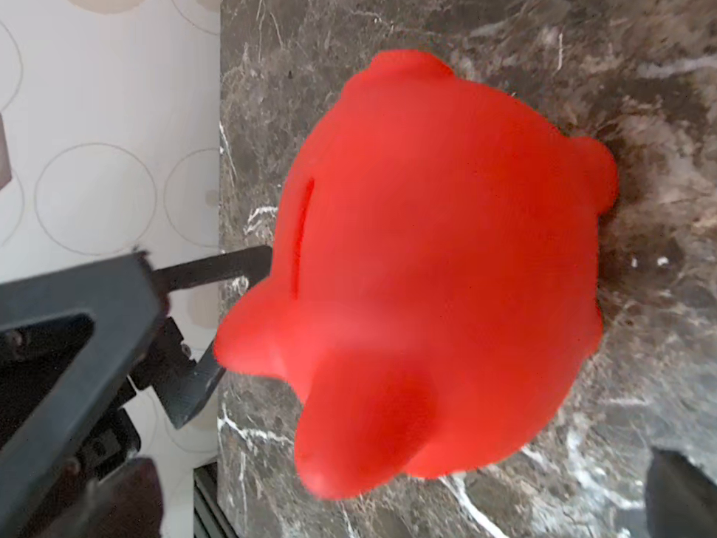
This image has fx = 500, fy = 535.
Q: How wide is the red plastic piggy bank at (x=423, y=318) where the fingers would close on it?
A: Approximately 95 mm.
Q: Guess how far the red plastic piggy bank at (x=423, y=318) is from the lens.
A: 119 mm.
